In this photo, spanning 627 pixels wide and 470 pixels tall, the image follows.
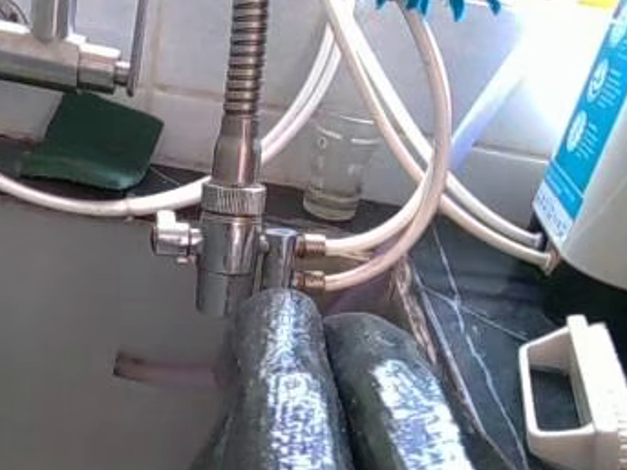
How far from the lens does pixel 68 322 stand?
42.7 cm

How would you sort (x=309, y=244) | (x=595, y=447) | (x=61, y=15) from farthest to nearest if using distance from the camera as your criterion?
(x=61, y=15) → (x=309, y=244) → (x=595, y=447)

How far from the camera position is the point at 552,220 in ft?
1.294

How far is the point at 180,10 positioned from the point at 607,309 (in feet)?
0.899

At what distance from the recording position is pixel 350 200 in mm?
445

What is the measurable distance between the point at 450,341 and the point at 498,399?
0.137 ft

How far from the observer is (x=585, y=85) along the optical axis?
16.20 inches

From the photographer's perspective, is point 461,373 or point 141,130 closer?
point 461,373

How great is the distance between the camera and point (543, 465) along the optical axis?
26.0 centimetres

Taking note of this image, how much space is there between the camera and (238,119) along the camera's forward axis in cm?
28.0

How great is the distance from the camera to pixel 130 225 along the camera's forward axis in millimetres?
404

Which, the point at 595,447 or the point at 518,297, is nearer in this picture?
the point at 595,447

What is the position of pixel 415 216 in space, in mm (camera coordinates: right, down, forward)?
(43, -7, 324)

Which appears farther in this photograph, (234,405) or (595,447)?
(595,447)

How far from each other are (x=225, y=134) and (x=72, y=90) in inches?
6.08

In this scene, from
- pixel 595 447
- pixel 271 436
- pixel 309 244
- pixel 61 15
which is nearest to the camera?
pixel 271 436

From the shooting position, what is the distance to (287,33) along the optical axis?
1.442ft

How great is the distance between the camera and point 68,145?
1.383ft

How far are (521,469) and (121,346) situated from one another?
25.9 cm

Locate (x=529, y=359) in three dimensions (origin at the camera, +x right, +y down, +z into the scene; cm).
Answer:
(8.8, 5.2, 31.5)

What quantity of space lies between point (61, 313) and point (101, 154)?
9.8 cm

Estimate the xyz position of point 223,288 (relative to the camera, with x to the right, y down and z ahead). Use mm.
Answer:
(-35, 21, 286)

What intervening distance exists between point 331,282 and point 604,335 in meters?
0.110
